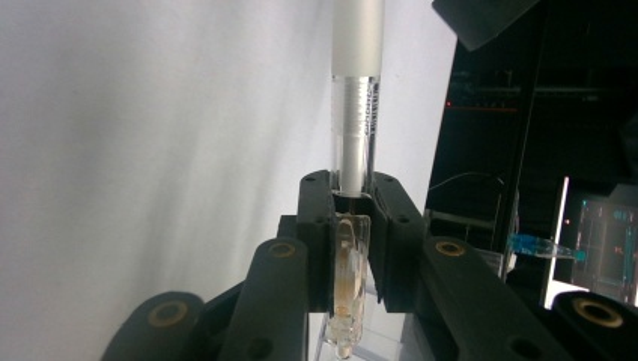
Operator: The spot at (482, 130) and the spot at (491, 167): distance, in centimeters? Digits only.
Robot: 22.0
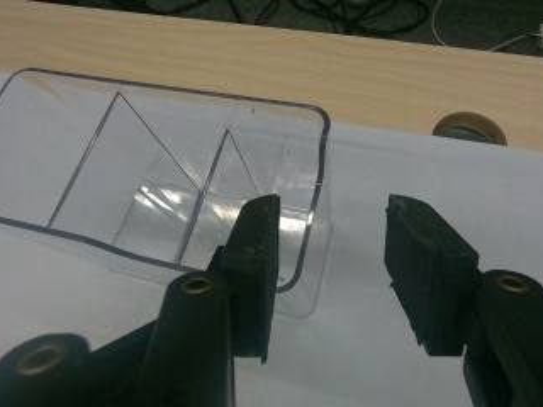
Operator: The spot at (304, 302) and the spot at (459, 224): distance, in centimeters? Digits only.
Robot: 9.7
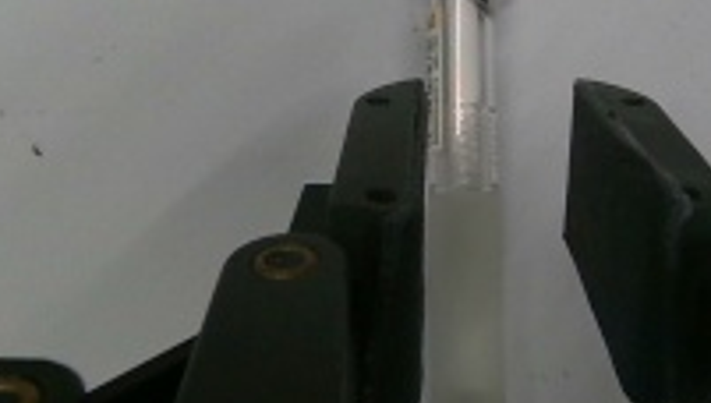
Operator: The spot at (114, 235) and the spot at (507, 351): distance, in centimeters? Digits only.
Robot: 6.8
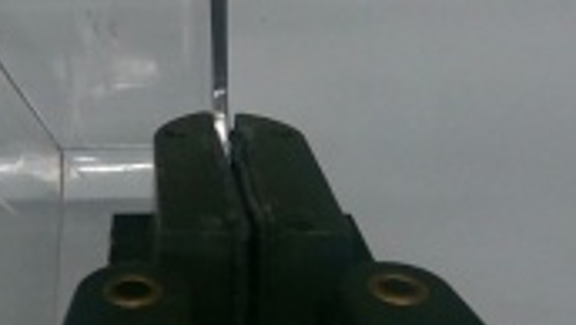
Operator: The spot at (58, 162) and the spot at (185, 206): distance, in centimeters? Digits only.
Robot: 13.2
